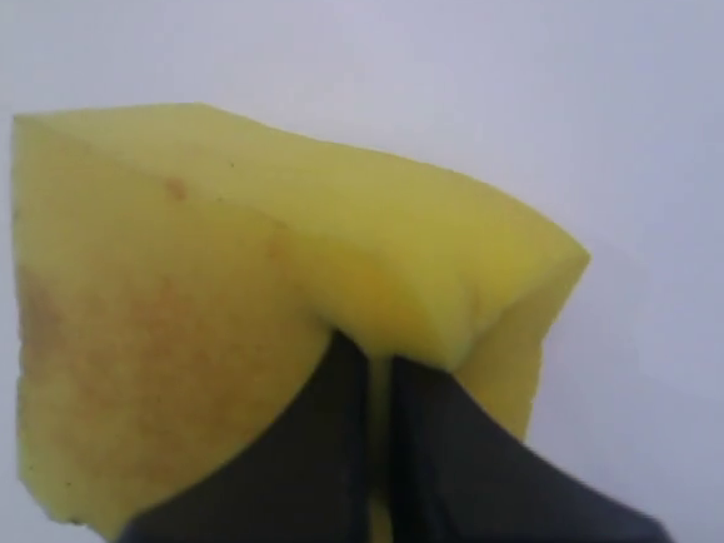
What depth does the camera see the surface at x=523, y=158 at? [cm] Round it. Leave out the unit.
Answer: 16
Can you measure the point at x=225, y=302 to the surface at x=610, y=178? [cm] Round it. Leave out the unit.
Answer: 10
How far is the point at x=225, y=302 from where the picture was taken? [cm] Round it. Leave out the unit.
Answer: 13
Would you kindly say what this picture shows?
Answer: A dark gripper is holding a creased, stained yellow piece of material against a plain pale background.
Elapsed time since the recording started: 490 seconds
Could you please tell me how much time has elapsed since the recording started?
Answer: 490 seconds have elapsed since the recording started.
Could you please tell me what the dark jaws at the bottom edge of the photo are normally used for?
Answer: Gripping and holding objects
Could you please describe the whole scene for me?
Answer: A thin, yellow, cloth-like piece with reddish-brown stains fills much of the left and centre of the view. Its upper part is folded over, and dark, blurry gripper jaws reach in from the bottom edge to pinch it. The background is a plain, pale whitish-lavender surface.
